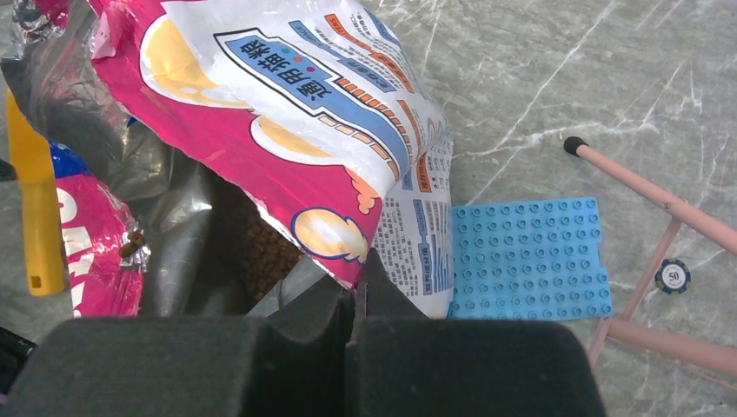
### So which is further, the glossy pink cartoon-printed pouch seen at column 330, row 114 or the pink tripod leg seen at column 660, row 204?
The pink tripod leg

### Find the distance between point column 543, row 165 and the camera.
43.1 cm

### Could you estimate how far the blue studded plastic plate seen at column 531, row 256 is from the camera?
39.9 cm

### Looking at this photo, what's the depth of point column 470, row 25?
44.9 cm

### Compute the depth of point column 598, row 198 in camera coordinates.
42.9 cm

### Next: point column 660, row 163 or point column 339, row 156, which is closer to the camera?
Point column 339, row 156

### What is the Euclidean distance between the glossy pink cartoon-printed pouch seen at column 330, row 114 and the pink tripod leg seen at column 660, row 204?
29.8 cm

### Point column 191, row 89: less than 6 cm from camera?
No

